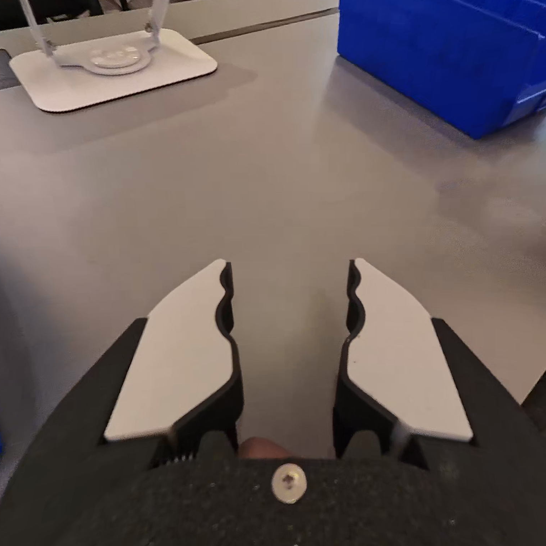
farther one between the point at x=166, y=85 and the point at x=465, y=484 = point at x=166, y=85
dist the point at x=509, y=285 to the point at x=172, y=499 (centimetres) = 26.8
the point at x=228, y=192 depth from viewpoint (centimetres) = 27.7
the point at x=172, y=499 z-depth (centimetres) = 4.7
